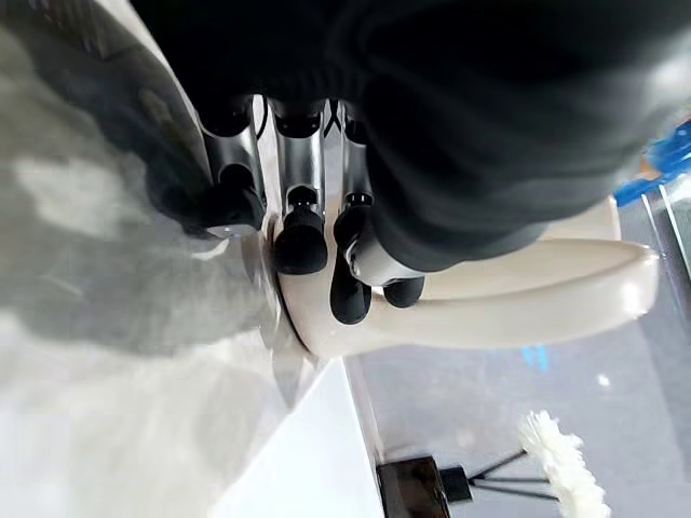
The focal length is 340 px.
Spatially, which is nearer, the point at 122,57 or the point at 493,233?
the point at 493,233

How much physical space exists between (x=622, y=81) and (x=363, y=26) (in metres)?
0.036

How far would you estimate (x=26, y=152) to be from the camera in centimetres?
6.1

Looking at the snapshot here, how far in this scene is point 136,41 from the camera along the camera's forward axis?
10.6cm

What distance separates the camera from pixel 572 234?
161 mm

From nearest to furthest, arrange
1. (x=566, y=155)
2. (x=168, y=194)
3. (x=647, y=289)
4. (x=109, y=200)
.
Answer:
(x=566, y=155) < (x=109, y=200) < (x=168, y=194) < (x=647, y=289)

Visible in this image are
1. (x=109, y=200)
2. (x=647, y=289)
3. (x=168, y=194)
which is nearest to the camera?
(x=109, y=200)

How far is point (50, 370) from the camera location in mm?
56

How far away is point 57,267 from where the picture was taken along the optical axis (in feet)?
0.203

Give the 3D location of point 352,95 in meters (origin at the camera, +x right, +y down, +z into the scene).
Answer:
(0.000, -0.037, 0.068)

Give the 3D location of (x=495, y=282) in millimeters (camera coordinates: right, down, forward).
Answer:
(67, 2, 158)

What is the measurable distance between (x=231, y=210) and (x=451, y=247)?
0.250 feet

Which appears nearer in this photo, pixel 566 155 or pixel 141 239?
pixel 566 155

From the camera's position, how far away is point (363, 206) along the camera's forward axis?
0.129 metres

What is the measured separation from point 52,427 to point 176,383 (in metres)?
0.030

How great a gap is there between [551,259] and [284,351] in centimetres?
12.8

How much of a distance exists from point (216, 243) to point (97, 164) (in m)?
0.046

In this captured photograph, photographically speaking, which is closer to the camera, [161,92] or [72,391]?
[72,391]

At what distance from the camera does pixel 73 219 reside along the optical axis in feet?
0.221

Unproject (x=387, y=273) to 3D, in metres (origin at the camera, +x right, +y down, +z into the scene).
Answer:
(0.012, -0.002, 0.110)

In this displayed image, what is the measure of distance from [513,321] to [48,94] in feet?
0.570

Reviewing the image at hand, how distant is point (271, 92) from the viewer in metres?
0.079

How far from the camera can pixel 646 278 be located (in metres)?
0.130
